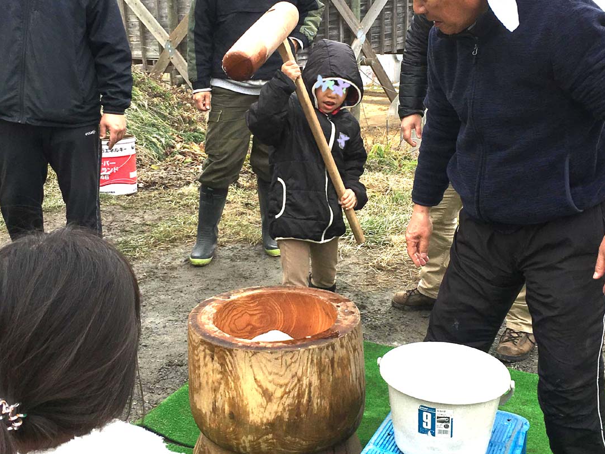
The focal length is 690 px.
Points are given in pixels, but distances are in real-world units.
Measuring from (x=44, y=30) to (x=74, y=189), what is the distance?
0.77 m

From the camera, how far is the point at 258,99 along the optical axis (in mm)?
3389

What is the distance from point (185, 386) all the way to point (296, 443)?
109 centimetres

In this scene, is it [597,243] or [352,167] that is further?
[352,167]

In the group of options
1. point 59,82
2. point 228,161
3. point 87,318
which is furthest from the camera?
point 228,161

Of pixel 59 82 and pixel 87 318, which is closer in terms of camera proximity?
pixel 87 318

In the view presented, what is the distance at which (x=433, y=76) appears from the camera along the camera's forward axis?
90.0 inches

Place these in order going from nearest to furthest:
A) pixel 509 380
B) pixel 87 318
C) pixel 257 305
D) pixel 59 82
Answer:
1. pixel 87 318
2. pixel 509 380
3. pixel 257 305
4. pixel 59 82

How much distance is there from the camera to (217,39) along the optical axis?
4181mm

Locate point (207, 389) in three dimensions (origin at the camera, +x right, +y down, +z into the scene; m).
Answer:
(-0.29, 0.49, 2.10)

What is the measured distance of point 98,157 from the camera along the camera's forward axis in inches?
140

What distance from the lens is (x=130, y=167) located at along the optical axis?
5978 millimetres

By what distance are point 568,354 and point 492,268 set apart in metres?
0.35

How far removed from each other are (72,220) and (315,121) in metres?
1.37

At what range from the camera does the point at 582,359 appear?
2018mm

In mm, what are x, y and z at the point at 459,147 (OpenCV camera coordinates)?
(508, -259, 2232)

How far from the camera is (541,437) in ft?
8.58

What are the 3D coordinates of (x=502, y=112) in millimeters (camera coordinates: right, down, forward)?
(585, -336, 2014)

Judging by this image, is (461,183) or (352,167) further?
(352,167)

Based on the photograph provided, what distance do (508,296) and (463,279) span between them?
0.15 m

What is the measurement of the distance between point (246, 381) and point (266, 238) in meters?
2.83

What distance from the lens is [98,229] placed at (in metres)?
3.72

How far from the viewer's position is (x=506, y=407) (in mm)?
2846
